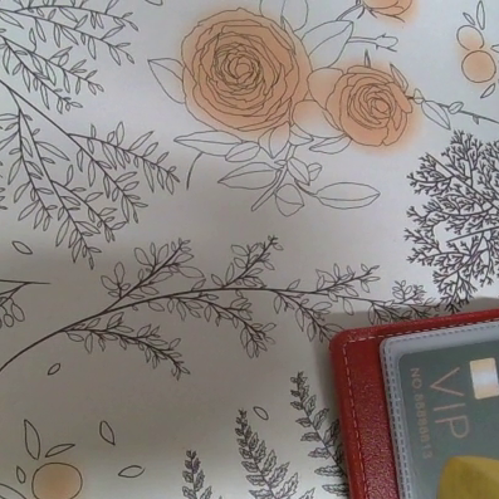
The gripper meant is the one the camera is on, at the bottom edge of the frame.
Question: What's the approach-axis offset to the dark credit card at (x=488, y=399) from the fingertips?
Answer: The dark credit card at (x=488, y=399) is 4.4 centimetres ahead.

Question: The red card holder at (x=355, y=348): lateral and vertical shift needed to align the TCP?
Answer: Approximately 4.3 centimetres right and 0.1 centimetres up.

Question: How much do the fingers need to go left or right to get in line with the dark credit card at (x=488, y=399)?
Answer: I'd say 8.3 centimetres right.

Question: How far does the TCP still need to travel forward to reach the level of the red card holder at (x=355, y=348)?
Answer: About 4.7 centimetres, forward only.

